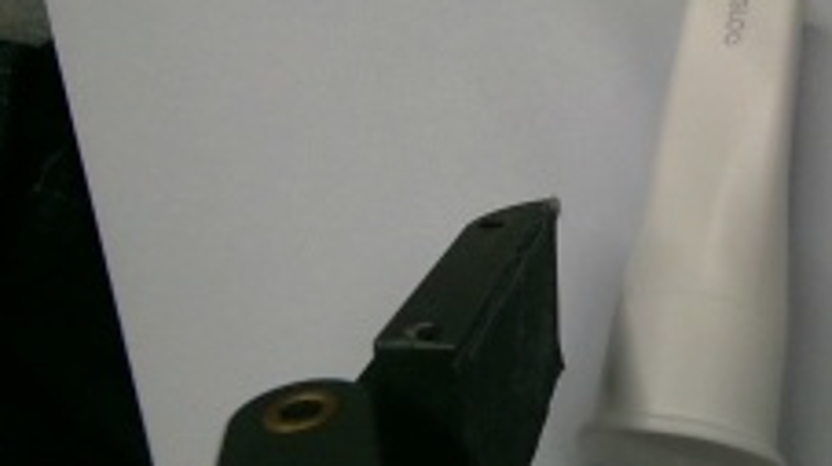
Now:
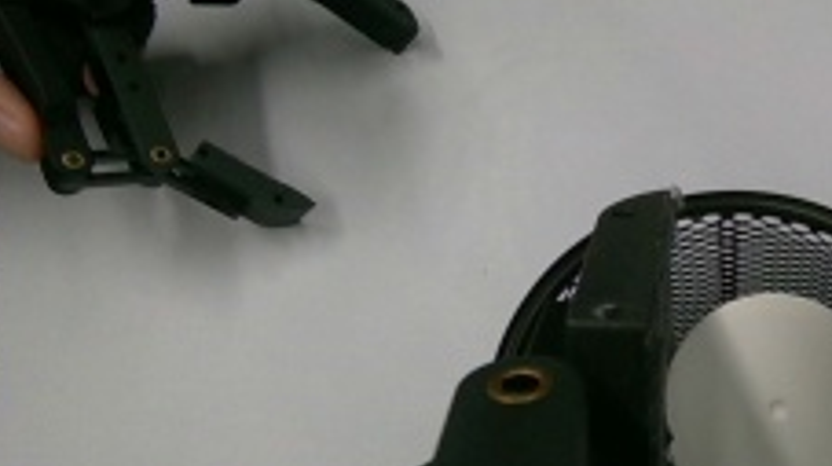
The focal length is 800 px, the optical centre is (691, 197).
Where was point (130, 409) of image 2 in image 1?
out of view
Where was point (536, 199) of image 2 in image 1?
out of view
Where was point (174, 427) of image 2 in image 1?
out of view
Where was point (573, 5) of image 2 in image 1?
out of view
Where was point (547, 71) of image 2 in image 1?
out of view
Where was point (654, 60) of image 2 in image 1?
out of view
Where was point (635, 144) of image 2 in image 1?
out of view
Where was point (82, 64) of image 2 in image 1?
out of view
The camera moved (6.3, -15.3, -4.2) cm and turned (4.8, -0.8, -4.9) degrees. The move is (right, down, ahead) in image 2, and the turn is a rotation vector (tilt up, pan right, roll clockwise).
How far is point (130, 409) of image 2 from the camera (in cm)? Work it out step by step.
Match in image 1: out of view, so can't triangulate
Estimated depth: about 25.3 cm
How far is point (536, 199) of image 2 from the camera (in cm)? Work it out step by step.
Match in image 1: out of view, so can't triangulate
Estimated depth: about 29.4 cm
